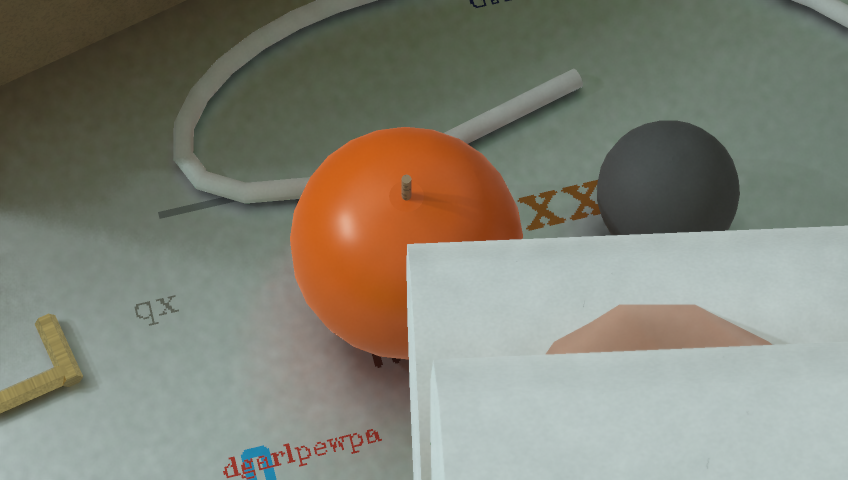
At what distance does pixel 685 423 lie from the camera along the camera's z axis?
285 millimetres

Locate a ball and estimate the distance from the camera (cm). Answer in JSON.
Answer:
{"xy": [667, 181], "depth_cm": 61.5}

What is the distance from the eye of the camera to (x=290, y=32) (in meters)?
0.674

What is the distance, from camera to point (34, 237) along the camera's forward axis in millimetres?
650

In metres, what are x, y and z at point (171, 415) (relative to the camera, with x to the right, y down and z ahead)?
(-0.070, 0.049, 0.627)

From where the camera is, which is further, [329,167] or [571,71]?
[571,71]

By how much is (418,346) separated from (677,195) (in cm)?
20.5

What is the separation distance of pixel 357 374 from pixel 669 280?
21.0cm

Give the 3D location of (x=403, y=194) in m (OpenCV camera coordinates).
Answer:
(-0.005, -0.012, 0.588)

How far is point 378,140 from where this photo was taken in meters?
0.605

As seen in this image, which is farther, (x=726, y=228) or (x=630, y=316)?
(x=726, y=228)

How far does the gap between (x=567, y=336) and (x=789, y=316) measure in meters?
0.042

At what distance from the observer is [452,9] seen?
0.682 m

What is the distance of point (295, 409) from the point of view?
2.061 feet

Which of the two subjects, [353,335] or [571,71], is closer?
[353,335]

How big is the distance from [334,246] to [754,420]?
31.5 centimetres

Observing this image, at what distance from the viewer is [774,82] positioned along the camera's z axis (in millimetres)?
672

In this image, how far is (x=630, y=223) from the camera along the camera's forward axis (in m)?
0.622
